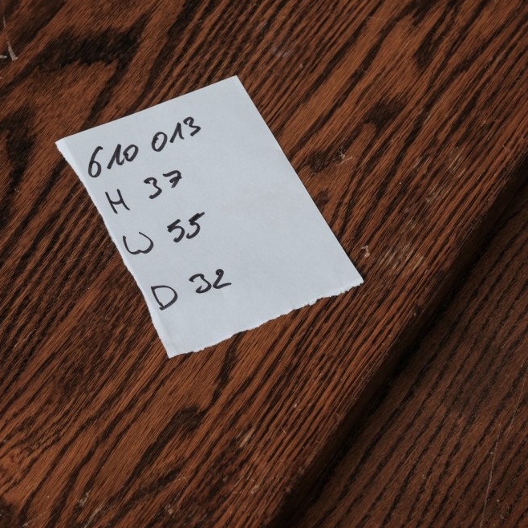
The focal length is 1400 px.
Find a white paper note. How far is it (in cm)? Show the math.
Pixel: (209, 217)
Endpoints: (119, 120), (295, 308)
Span in the image = sqrt((295 - 119)**2 + (308 - 120)**2) = 258 px
Actual span ~ 10.3 cm
Depth = focal length * actual span / span in the image = 1400 * 10.3 / 258 = 55.9 cm
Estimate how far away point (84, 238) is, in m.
0.556
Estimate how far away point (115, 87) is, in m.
0.590
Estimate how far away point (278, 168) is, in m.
0.572
